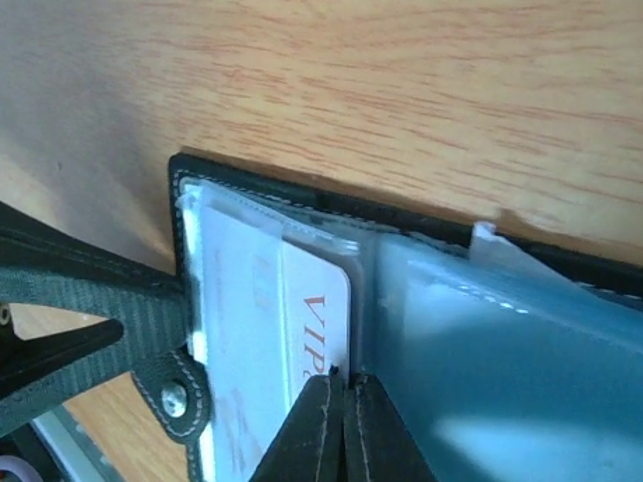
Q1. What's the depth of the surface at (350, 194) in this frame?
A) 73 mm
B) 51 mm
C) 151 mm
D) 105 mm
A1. D

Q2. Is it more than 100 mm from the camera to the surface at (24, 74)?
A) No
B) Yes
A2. B

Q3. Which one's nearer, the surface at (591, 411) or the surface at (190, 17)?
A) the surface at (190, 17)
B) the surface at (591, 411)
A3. B

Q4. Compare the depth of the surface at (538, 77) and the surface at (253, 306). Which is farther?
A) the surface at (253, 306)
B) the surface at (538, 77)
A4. A

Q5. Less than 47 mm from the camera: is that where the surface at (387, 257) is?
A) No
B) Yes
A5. A

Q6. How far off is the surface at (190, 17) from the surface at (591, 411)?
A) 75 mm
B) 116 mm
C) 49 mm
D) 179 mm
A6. B

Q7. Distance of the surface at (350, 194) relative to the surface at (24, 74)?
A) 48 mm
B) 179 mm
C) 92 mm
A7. B

